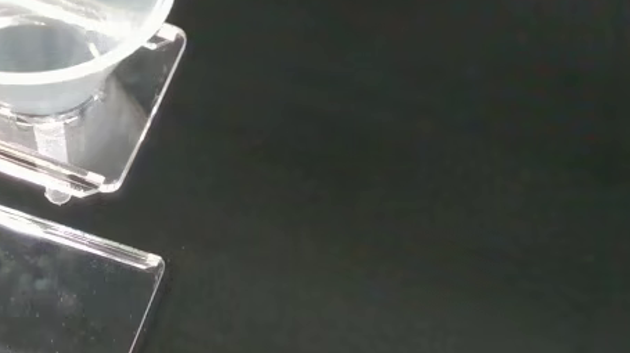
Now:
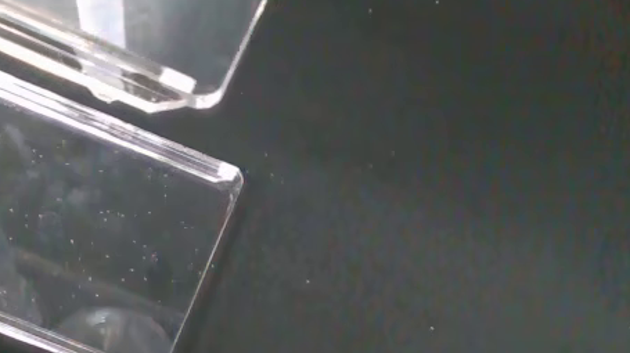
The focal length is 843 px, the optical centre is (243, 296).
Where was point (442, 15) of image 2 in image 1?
[309, 143]
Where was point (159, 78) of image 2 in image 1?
[85, 177]
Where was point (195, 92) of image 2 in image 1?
[104, 183]
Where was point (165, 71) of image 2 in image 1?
[88, 173]
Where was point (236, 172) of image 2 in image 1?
[159, 260]
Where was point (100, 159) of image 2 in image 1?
[57, 257]
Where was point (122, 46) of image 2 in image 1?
[65, 162]
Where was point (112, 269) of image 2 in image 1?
[68, 335]
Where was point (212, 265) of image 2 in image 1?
[144, 328]
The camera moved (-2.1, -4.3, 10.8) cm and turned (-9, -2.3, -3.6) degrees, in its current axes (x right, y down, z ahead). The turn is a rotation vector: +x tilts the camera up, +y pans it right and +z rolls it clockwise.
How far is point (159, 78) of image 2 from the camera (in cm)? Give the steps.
In image 1: (85, 177)
Lens distortion: small
Without the rotation = (85, 177) rotated by (9, 2.3, 3.6) degrees = (127, 30)
Parallax in y = 30 − 78 = -48 px
Pixels from centre = 30 − 296 = -266 px
Depth = (focal length × move down − pixels from centre × move ahead) ÷ parallax = (843 × (-4.3) − (-266) × 10.8) ÷ (-48) = (-3624.9 − (-2872.8)) ÷ (-48) = -752.1 ÷ (-48) = 15.7 cm
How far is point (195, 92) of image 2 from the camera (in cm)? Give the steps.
In image 1: (104, 183)
Lens distortion: small
Without the rotation = (104, 183) rotated by (9, 2.3, 3.6) degrees = (146, 37)
Parallax in y = 37 − 92 = -55 px
Pixels from centre = 37 − 296 = -259 px
Depth = (focal length × move down − pixels from centre × move ahead) ÷ parallax = (843 × (-4.3) − (-259) × 10.8) ÷ (-55) = (-3624.9 − (-2797.2)) ÷ (-55) = -827.7 ÷ (-55) = 15.0 cm
